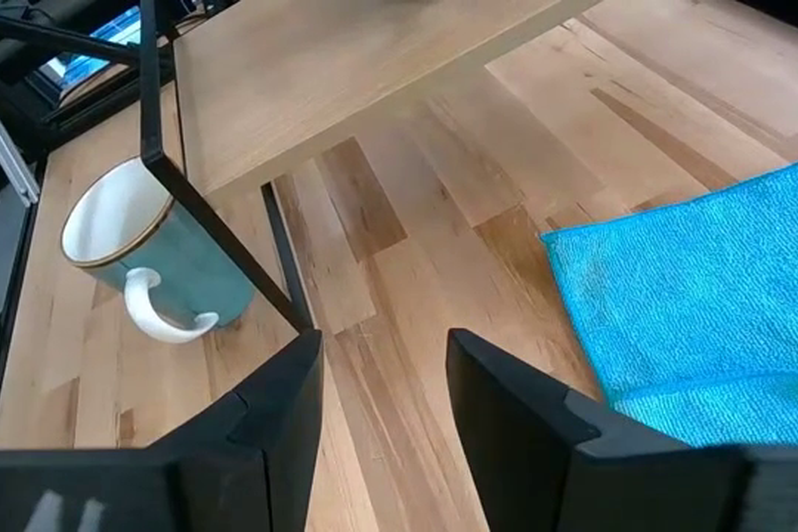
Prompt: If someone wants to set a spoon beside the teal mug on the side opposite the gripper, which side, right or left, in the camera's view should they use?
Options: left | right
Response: left

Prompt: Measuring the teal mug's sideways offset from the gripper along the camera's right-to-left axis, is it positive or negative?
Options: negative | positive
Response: positive

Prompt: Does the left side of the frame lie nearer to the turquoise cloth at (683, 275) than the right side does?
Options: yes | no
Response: no

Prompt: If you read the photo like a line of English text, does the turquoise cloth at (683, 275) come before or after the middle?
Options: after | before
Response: after

